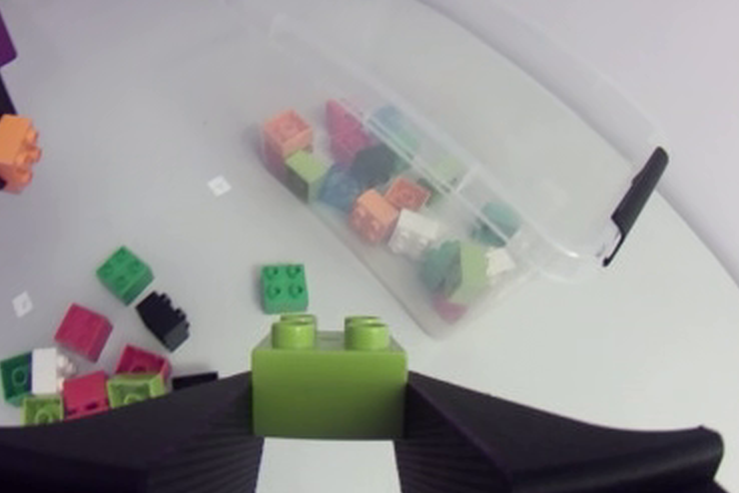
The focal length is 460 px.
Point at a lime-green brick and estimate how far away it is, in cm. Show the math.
Pixel: (329, 381)
Endpoints: (250, 374), (406, 380)
Apparent size = sqrt((406 - 250)^2 + (380 - 374)^2) = 156 px
Physical size ≈ 3.7 cm
Distance = focal length * physical size / apparent size = 460 * 3.7 / 156 = 10.9 cm
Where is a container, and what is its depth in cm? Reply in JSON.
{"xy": [523, 113], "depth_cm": 33.4}
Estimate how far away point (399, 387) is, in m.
0.104
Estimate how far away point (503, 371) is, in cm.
33.8
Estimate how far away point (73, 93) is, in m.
0.427
